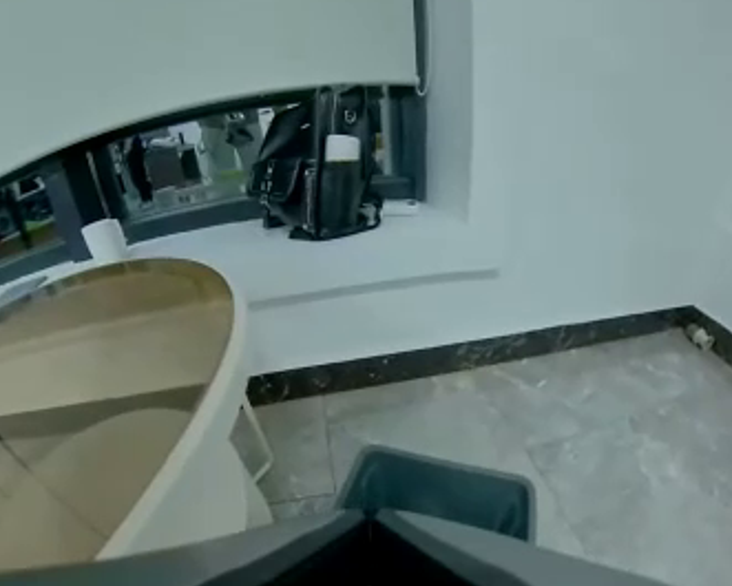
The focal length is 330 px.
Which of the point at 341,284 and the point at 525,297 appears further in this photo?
the point at 525,297

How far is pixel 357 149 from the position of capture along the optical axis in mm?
612

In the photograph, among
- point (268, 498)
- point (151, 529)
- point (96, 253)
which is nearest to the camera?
point (151, 529)

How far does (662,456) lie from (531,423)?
324 mm

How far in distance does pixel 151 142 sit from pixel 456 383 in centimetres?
105.6

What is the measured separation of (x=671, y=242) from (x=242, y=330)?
111.4cm

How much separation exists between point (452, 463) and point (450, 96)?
671 millimetres

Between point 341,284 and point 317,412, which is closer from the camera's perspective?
point 341,284

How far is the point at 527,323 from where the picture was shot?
818 mm

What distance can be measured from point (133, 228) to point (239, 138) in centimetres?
38.1

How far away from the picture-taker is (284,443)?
2.231 feet

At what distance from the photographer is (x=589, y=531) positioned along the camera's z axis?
0.432 meters

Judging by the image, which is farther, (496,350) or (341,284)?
(496,350)

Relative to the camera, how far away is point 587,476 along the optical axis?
53.2cm

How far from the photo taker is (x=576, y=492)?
50.7cm

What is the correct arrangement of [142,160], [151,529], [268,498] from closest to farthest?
1. [151,529]
2. [268,498]
3. [142,160]

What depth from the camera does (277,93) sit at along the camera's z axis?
77.8cm

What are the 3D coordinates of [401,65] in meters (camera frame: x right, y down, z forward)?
(0.073, -0.505, 0.684)

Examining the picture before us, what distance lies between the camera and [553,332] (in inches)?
33.50

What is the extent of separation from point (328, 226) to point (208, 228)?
396 mm

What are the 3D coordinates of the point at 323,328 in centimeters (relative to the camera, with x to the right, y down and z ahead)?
(-9.2, 7.6, 72.2)

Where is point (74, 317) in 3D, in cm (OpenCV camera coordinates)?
(-47.5, 2.1, 44.8)

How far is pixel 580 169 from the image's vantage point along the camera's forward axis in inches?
25.21
